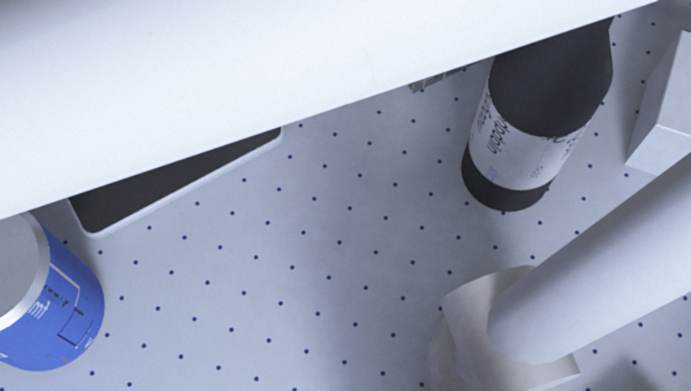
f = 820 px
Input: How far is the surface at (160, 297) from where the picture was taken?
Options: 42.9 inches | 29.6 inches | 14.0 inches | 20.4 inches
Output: 20.4 inches
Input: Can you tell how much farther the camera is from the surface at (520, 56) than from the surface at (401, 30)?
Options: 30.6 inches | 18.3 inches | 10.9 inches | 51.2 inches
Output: 10.9 inches
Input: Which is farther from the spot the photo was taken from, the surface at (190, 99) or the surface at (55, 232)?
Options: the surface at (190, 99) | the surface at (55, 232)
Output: the surface at (55, 232)
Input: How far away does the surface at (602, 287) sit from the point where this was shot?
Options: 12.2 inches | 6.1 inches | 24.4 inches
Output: 12.2 inches
